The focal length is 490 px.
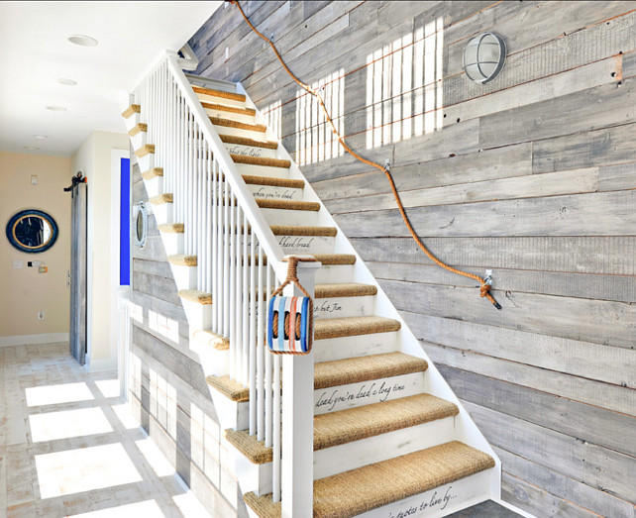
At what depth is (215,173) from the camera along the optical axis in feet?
7.88

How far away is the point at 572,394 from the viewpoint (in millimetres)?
1958

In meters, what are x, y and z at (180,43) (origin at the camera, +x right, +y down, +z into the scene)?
(-0.87, -1.37, 3.09)

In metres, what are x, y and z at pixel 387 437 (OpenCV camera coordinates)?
(0.33, 0.84, 2.29)

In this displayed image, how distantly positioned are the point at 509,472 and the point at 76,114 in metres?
4.61

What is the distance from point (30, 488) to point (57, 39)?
261cm

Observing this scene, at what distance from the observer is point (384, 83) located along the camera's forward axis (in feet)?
9.55

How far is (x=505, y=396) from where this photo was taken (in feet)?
7.30

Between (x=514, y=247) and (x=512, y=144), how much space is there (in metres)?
0.46

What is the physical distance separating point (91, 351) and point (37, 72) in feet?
9.86

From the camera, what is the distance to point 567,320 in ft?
6.47

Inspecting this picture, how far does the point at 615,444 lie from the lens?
182 cm

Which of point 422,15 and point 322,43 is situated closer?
point 422,15

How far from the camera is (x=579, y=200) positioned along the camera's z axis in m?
1.92

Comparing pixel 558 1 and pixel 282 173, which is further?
pixel 282 173

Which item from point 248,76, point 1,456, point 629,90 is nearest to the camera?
point 629,90

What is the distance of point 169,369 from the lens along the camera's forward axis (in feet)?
10.2

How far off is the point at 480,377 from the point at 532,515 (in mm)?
606

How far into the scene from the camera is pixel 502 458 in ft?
7.39

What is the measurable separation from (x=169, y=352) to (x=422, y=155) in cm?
196

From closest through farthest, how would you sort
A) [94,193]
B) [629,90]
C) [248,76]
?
[629,90] < [248,76] < [94,193]

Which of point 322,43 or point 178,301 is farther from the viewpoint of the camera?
point 322,43

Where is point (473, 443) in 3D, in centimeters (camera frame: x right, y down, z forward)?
(77, 91, 240)
